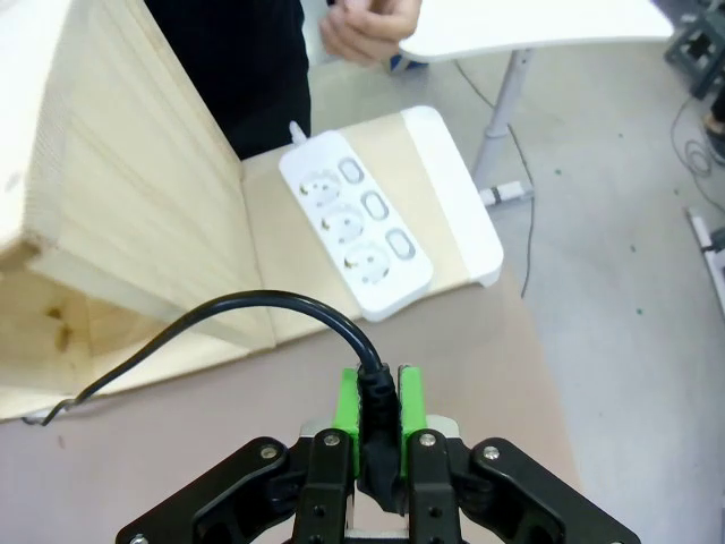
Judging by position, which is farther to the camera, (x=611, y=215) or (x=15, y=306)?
(x=611, y=215)

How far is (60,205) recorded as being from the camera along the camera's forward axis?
0.11 meters

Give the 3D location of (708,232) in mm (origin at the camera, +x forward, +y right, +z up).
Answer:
(1366, 1553, 217)

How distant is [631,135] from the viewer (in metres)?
1.52

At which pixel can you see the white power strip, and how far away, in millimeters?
[357, 221], 350 millimeters

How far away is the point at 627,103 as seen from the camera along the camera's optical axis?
157.5 centimetres

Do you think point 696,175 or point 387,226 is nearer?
point 387,226

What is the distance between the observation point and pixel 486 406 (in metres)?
0.39

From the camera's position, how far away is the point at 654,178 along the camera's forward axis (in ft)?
4.77

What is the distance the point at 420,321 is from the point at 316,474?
0.34 m

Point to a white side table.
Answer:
(532,23)

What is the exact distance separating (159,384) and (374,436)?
1.215 feet

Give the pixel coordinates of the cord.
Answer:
(245, 300)

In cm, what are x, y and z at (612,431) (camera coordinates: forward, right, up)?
(118.9, 87.4, -52.7)

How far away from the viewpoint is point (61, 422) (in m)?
0.41

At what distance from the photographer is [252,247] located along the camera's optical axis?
15.06 inches

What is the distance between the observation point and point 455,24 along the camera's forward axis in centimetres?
54.9

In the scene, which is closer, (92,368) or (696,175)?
(92,368)

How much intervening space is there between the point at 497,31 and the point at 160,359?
25.63 inches

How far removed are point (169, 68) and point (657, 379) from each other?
166.0cm
